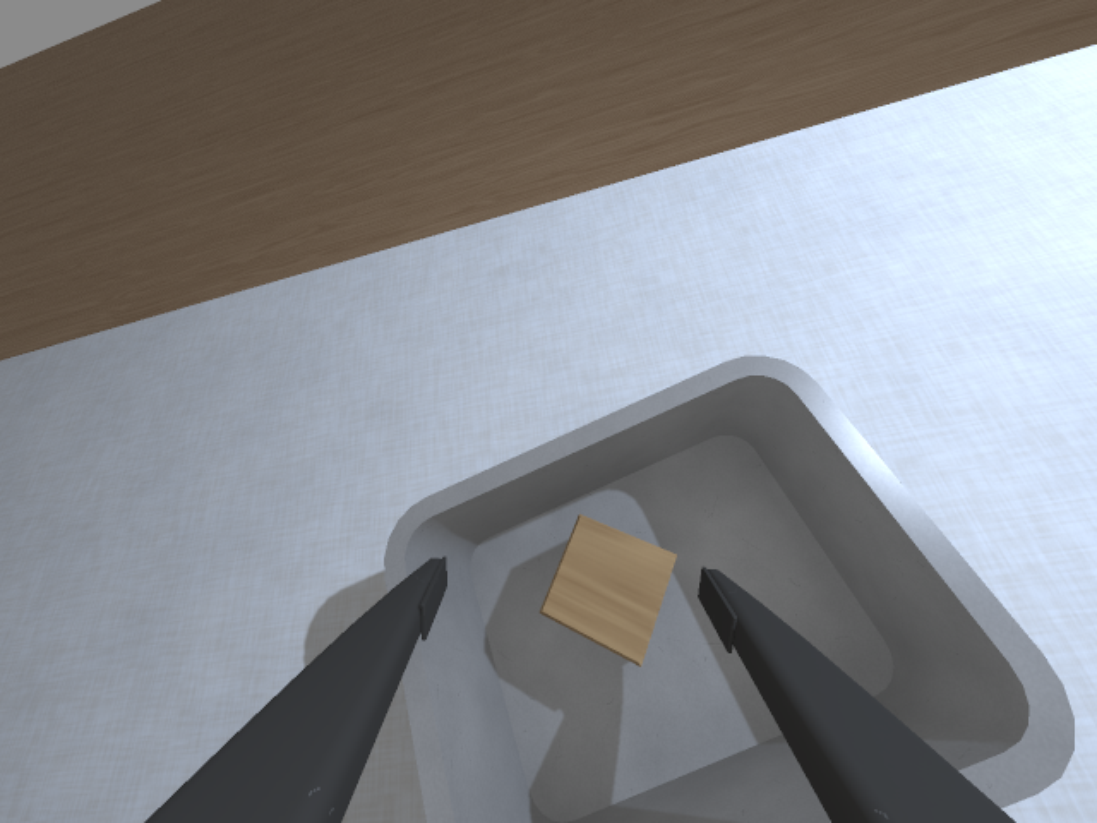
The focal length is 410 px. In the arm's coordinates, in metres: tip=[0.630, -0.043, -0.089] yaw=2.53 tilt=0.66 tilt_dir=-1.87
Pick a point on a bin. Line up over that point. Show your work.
Bin: pixel (693, 707)
Where the gripper would land, going straight down: (578, 577)
Offset right in the picture ≈ 0.036 m
Offset up in the picture ≈ -0.041 m
Picture right, in the arm's axes = (cos(yaw), sin(yaw)) = (cos(2.53), sin(2.53)) = (-0.819, 0.574)
Picture up, in the arm's axes = (-sin(yaw), cos(yaw)) = (-0.574, -0.819)
Move = offset right × picture right + offset up × picture up = 0.036 × (-0.819, 0.574) + (-0.041) × (-0.574, -0.819) = (-0.006, 0.054) m
Goal = tip + move = (0.630, -0.043) + (-0.006, 0.054) = (0.624, 0.011) m
Length of the move = √((-0.006)² + 0.054²) = 0.054 m
Lined up before moving (within 0.02 m)? 0.054 ≥ 0.02, so no
